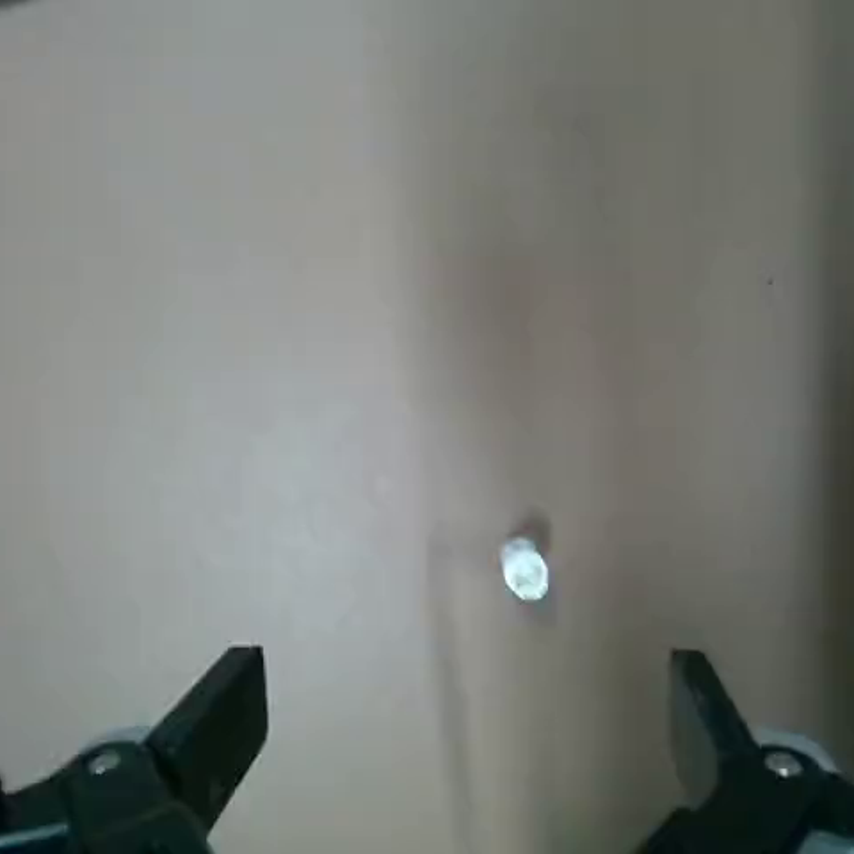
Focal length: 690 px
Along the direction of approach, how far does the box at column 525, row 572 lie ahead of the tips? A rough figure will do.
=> 35 cm
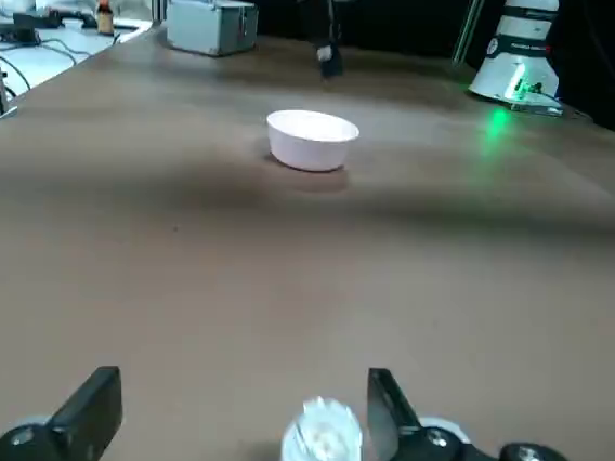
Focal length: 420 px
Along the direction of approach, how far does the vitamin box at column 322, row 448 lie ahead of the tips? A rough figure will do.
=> 1 cm
